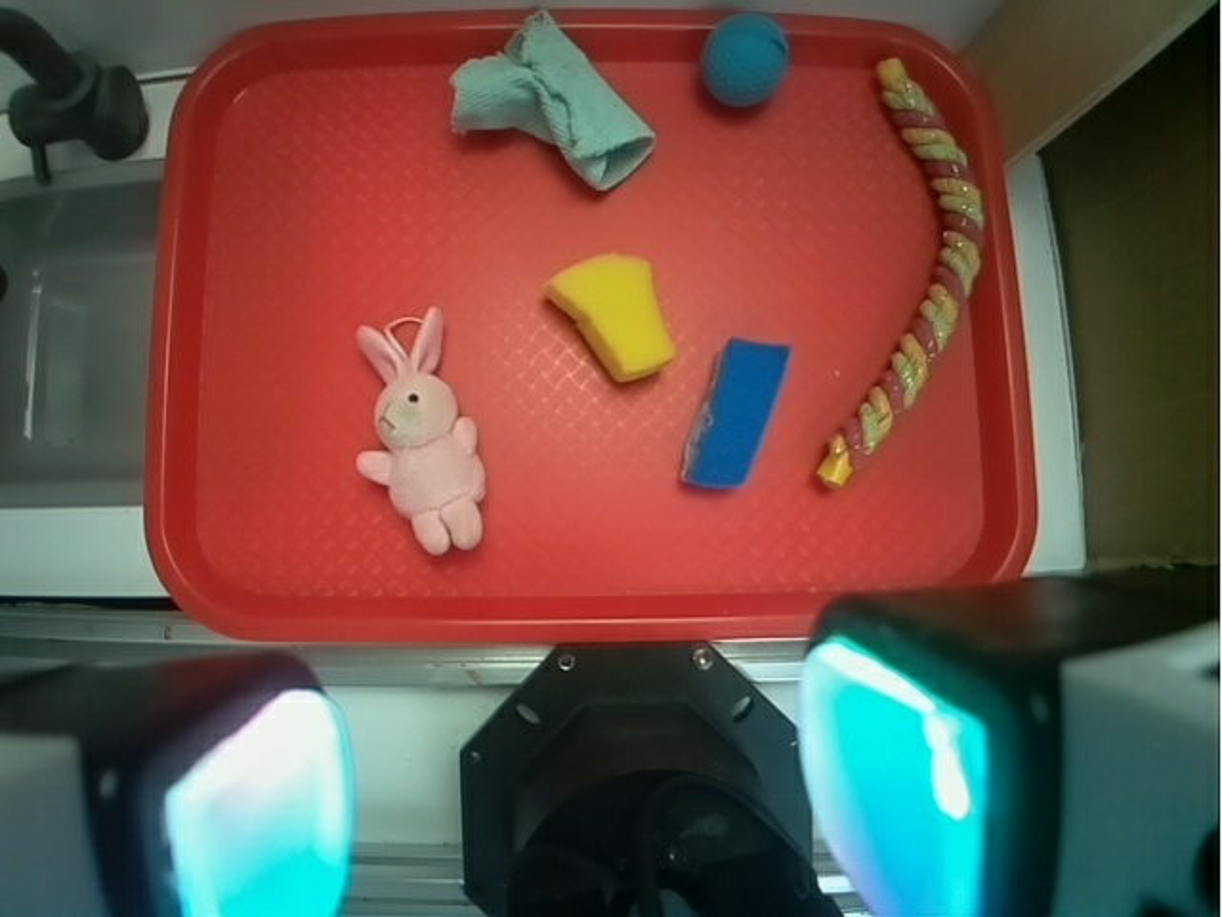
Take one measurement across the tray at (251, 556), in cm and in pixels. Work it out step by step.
Actual span ≈ 40.4 cm
Opposite edges: (153, 326), (1020, 326)
Span in the image = 1020 - 153 = 867 px
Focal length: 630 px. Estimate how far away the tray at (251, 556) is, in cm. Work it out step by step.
Distance from the camera = focal length × actual span / span in the image = 630 × 40.4 / 867 = 29.4 cm
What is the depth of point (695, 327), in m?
0.30
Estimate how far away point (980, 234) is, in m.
0.29
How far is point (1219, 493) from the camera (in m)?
0.23
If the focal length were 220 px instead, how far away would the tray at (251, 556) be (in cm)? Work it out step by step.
Distance from the camera = focal length × actual span / span in the image = 220 × 40.4 / 867 = 10.3 cm
